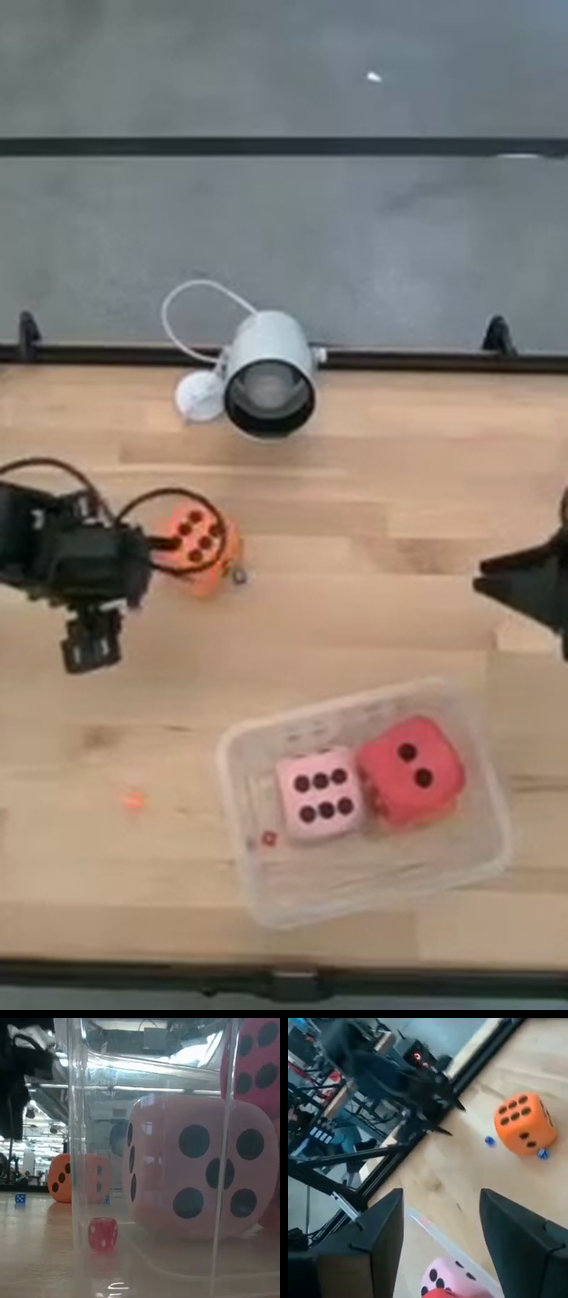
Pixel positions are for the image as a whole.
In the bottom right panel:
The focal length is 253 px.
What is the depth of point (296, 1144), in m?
2.014
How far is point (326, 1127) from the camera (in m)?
2.062
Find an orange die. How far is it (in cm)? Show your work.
Position in the image: (525, 1125)
Edge pixels: (508, 1098), (538, 1151)
Size in the image = √((538 − 508)² + (1151 − 1098)²) = 61 px
Actual size ≈ 10.8 cm
Distance from the camera = focal length × actual size / size in the image = 253 × 10.8 / 61 = 44.8 cm
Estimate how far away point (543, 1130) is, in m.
0.415
